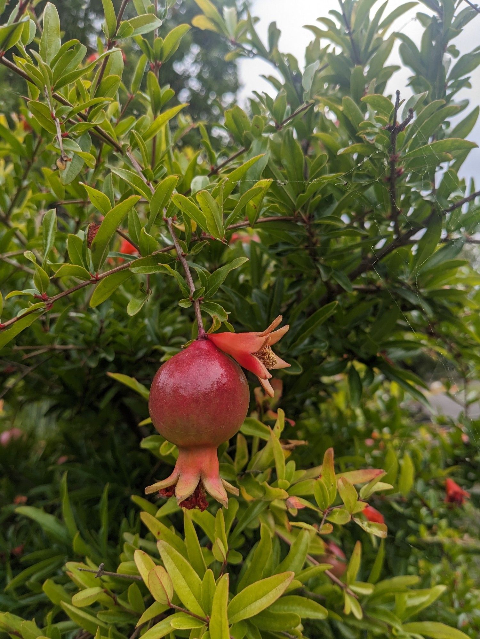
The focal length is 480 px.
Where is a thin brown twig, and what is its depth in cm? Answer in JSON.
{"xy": [178, 249], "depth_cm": 25.5}
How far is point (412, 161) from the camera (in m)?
0.302
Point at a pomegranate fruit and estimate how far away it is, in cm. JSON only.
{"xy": [197, 418], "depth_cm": 23.1}
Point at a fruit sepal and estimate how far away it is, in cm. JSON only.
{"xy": [195, 475], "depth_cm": 24.7}
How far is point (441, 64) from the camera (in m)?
0.348
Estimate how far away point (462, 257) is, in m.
0.367
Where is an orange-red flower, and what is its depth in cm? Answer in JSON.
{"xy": [254, 350], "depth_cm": 24.0}
